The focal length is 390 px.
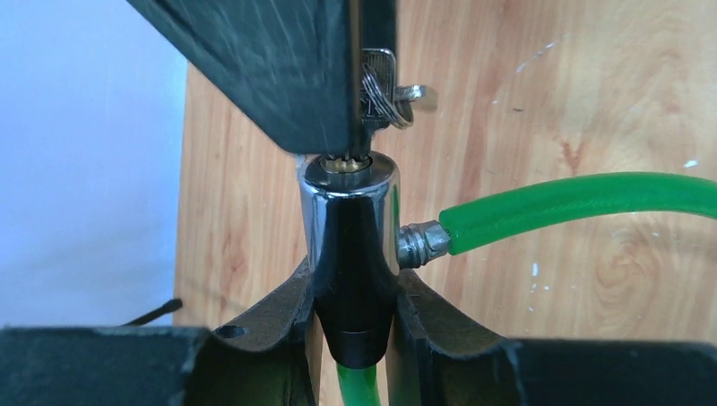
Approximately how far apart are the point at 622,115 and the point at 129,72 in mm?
547

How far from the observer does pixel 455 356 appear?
0.04 meters

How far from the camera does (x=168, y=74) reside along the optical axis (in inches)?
21.38

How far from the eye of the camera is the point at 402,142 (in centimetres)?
31.5

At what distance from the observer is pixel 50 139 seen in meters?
0.46

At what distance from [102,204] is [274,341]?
0.56m

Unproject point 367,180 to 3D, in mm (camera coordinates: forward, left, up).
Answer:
(76, -2, 4)

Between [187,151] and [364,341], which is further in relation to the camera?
[187,151]

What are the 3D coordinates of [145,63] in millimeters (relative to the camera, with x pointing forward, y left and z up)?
(519, 284, 187)

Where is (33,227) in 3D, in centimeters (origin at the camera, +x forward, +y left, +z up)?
(46.0, 38.8, -2.9)

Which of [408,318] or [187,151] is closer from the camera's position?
[408,318]

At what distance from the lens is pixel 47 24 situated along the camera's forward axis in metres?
0.44

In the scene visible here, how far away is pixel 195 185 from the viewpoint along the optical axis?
1.746 feet

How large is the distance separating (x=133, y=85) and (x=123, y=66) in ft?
0.08

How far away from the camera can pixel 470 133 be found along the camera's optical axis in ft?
0.91

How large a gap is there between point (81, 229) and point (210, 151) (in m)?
0.19

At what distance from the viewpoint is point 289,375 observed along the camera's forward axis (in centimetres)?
6.1

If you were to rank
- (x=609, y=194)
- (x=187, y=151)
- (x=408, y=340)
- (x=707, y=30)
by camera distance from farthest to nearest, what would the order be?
(x=187, y=151), (x=707, y=30), (x=609, y=194), (x=408, y=340)

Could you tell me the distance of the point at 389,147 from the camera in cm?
32.2

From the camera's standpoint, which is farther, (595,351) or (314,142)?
(314,142)

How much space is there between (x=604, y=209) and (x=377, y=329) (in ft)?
0.23

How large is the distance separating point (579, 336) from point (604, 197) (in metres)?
0.17

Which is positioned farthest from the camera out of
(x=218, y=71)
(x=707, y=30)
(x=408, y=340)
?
(x=707, y=30)
